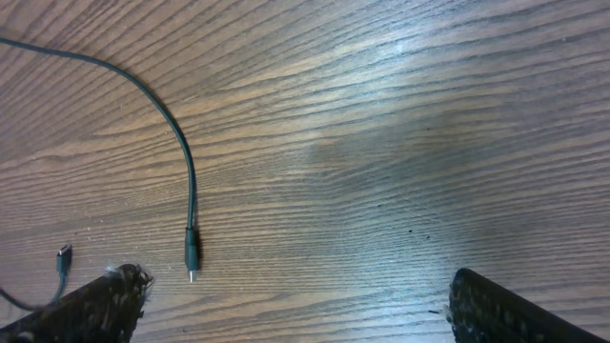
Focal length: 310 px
Question: what is distance of the surface at (57,239) to the camera
Answer in mm.
Answer: 325 mm

Question: Depth of the surface at (215,289) from the viewer, in mm?
Answer: 268 mm

Question: Measure how far the surface at (67,275) and the surface at (193,294) are from each other. Answer in mm.
Answer: 169 mm

Question: Is the surface at (44,287) located more distant from the camera compared to the surface at (278,282)?
Answer: yep

Question: What depth does the camera see the surface at (193,294) at, in mm?
Answer: 279 mm

Question: Compute the depth of the surface at (67,275) in camera coordinates. Answer in mm.
Answer: 337 mm

Question: Estimate the distance from the camera to the surface at (50,24). Answer in mm.
Answer: 251 mm

Question: The surface at (50,24) and the surface at (278,282): distance, in mm?
Answer: 280 mm

